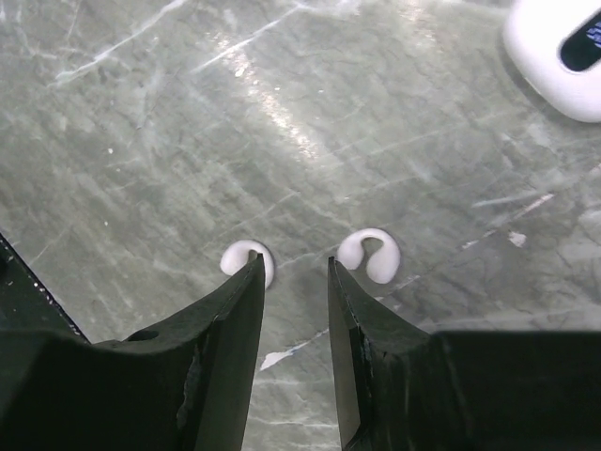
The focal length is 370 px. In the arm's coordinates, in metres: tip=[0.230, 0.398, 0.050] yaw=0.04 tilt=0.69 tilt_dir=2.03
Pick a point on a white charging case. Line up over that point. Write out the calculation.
White charging case: at (551, 37)
Going straight down, the gripper lands at: (319, 244)
Error right in the image ≈ 0.082 m
Error up in the image ≈ 0.083 m
Image right, in the arm's axes = (cos(yaw), sin(yaw)) = (cos(0.04), sin(0.04)) = (0.999, 0.040)
Image up, in the arm's axes = (-sin(yaw), cos(yaw)) = (-0.040, 0.999)
Move = error right · image right + error up · image up = 0.082 · (0.999, 0.040) + 0.083 · (-0.040, 0.999) = (0.079, 0.086) m
Target = tip + move = (0.230, 0.398) + (0.079, 0.086) = (0.309, 0.484) m
Distance to move = √(0.079² + 0.086²) = 0.117 m
Lined up already (within 0.02 m)? 0.117 ≥ 0.02, so no
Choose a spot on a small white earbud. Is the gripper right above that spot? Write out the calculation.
Small white earbud: at (235, 258)
Going straight down, the gripper lands at: (319, 244)
Error right in the image ≈ -0.042 m
Error up in the image ≈ -0.010 m
Image right, in the arm's axes = (cos(yaw), sin(yaw)) = (cos(0.04), sin(0.04)) = (0.999, 0.040)
Image up, in the arm's axes = (-sin(yaw), cos(yaw)) = (-0.040, 0.999)
Move = error right · image right + error up · image up = -0.042 · (0.999, 0.040) + (-0.010) · (-0.040, 0.999) = (-0.042, -0.012) m
Target = tip + move = (0.230, 0.398) + (-0.042, -0.012) = (0.188, 0.386) m
Distance to move = √((-0.042)² + (-0.012)²) = 0.044 m
Lined up (within 0.02 m)? 0.044 ≥ 0.02, so no
